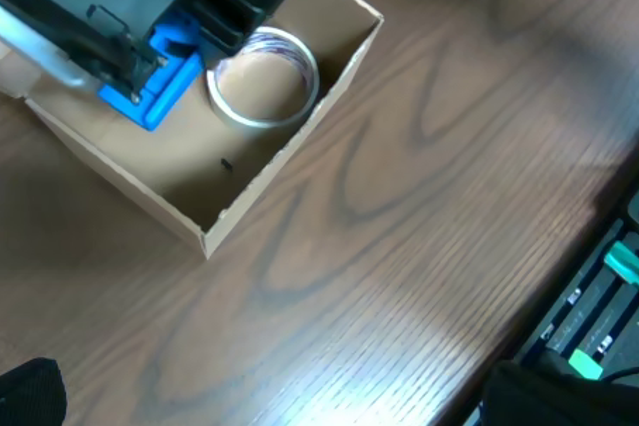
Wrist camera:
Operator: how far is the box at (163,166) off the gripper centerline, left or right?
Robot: Around 8.5 cm to the left.
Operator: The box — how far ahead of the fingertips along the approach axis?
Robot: 28.0 cm or so.
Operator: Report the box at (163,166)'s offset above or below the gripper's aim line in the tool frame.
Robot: Move the gripper 4.8 cm down.
